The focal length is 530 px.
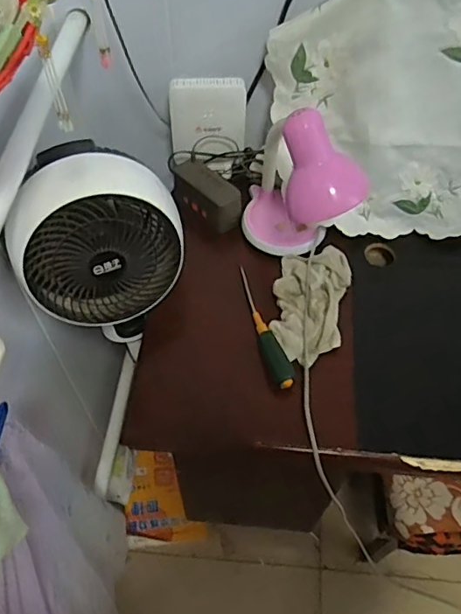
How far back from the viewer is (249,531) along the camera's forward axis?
1336 mm

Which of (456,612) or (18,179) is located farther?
(456,612)

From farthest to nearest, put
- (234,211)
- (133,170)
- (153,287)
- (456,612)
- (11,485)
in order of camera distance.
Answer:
(456,612)
(234,211)
(153,287)
(133,170)
(11,485)

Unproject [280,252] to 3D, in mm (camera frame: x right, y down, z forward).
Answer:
(83, -91, 884)

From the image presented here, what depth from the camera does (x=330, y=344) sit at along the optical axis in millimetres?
782

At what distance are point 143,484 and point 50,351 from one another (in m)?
0.59

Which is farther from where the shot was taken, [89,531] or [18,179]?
[89,531]

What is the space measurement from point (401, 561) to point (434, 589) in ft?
0.32

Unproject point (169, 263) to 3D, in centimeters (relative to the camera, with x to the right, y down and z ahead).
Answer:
(-9.1, -6.4, 78.2)

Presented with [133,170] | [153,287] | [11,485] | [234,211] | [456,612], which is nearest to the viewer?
[11,485]

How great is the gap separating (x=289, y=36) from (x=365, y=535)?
3.974ft

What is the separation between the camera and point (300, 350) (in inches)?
30.33

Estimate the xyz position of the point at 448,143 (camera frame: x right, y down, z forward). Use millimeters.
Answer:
(343, -256, 837)

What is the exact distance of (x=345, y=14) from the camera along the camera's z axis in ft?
2.58

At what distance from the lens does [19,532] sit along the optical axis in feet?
1.73

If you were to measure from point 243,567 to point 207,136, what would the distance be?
103.8cm

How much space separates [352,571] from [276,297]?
866mm

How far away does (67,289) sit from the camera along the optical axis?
75.1 centimetres

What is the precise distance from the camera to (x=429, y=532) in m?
0.91

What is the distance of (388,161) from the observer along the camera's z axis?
0.86 m

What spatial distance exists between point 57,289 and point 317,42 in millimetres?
543

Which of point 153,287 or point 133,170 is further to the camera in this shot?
point 153,287

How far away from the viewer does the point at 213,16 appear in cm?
89.5
